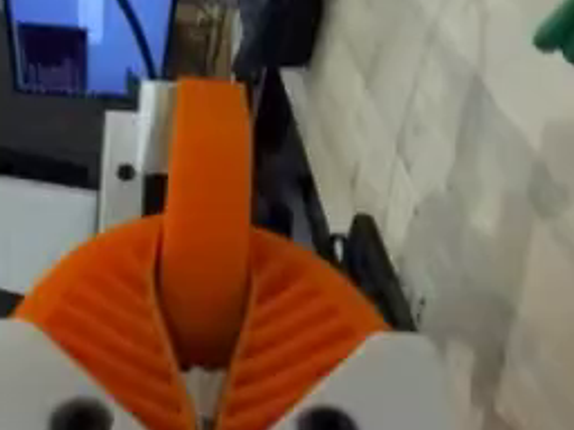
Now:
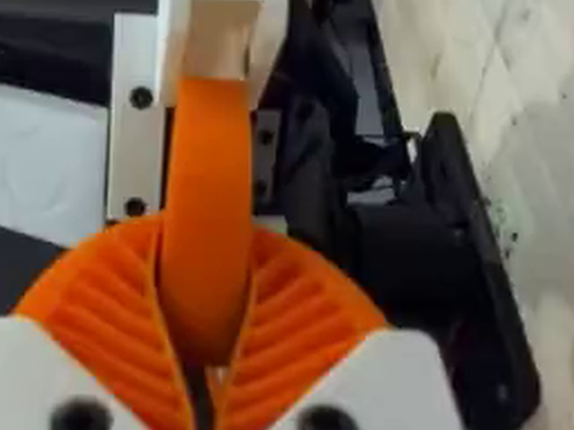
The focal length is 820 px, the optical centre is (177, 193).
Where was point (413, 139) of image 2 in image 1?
[339, 240]
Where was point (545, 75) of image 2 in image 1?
[435, 172]
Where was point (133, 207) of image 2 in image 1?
hidden
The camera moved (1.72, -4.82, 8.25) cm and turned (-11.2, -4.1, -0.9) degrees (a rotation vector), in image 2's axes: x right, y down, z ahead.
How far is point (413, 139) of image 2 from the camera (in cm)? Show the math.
In image 1: (339, 240)
Lens distortion: small
Without the rotation = (339, 240) rotated by (11.2, 4.1, 0.9) degrees = (403, 81)
Parallax in y = 81 − 139 = -58 px
Pixels from centre = 81 − 193 = -112 px
Depth = (focal length × move down − pixels from centre × move ahead) / parallax = (820 × (-4.82) − (-112) × 8.25) / (-58) = (-3952.4 − (-924)) / (-58) = -3028.4 / (-58) = 52.2 cm
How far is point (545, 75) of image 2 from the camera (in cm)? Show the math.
In image 1: (435, 172)
Lens distortion: small
Without the rotation = (435, 172) rotated by (11.2, 4.1, 0.9) degrees = (510, 11)
Parallax in y = 11 − 75 = -64 px
Pixels from centre = 11 − 193 = -182 px
Depth = (focal length × move down − pixels from centre × move ahead) / parallax = (820 × (-4.82) − (-182) × 8.25) / (-64) = (-3952.4 − (-1501.5)) / (-64) = -2450.9 / (-64) = 38.3 cm
